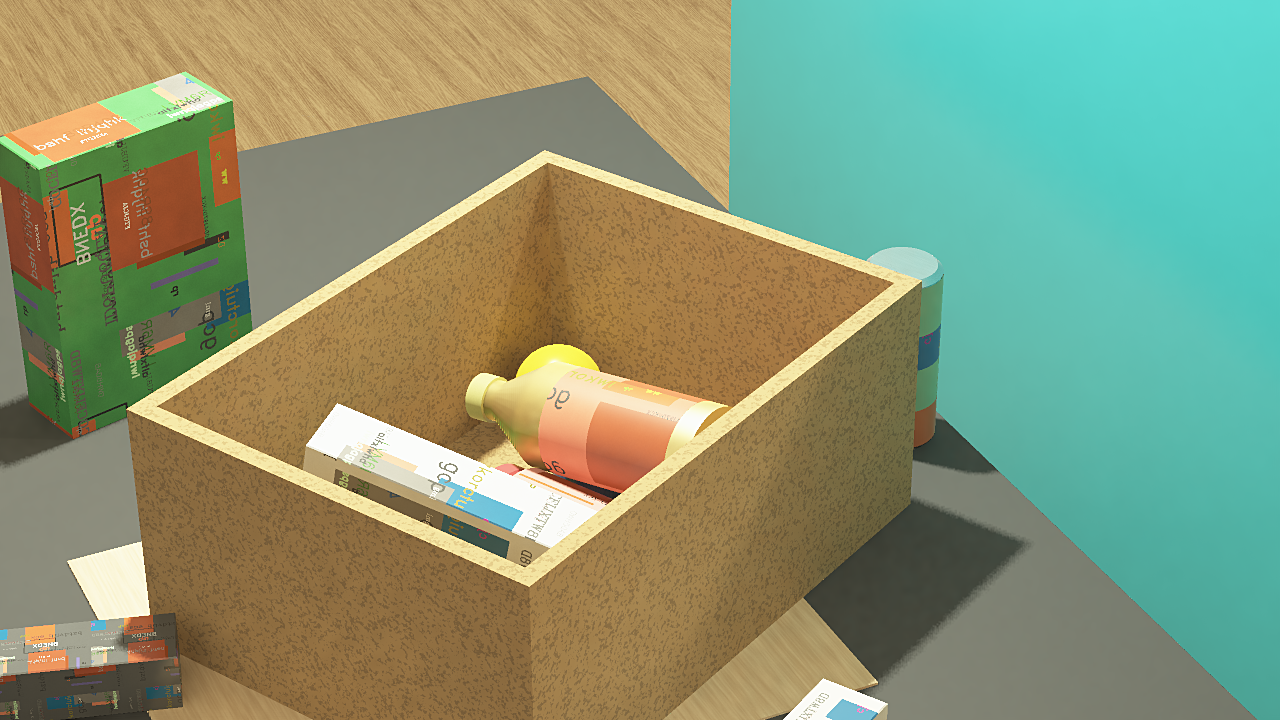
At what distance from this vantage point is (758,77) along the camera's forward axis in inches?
99.02

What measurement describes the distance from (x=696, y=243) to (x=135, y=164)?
37.5cm

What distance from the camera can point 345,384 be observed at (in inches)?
74.12

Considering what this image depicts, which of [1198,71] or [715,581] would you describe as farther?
[1198,71]

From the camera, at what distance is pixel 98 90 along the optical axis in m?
3.99

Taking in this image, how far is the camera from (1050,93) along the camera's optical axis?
2.08 m

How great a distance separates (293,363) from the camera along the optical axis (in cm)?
183.1

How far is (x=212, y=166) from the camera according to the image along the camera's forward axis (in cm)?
200.2

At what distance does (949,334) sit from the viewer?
2.31 m

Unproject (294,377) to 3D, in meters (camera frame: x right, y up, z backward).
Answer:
(-0.215, -0.011, -1.836)

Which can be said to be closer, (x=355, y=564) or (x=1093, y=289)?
(x=355, y=564)

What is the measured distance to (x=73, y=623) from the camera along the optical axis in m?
1.77

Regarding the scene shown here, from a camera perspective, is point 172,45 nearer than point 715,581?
No

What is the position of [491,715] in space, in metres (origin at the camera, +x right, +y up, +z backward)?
(-0.083, -0.199, -1.651)

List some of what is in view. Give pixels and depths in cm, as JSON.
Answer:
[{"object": "bottle", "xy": [590, 421], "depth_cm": 179.3}]

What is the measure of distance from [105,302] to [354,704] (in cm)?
40.5

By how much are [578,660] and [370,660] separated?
12.9 cm

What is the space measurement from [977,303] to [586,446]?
0.55 metres
